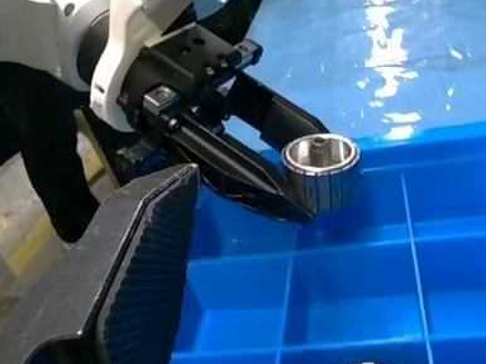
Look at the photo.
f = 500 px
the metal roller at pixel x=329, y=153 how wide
around 3.1 centimetres

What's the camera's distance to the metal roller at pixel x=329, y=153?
around 22.9 centimetres

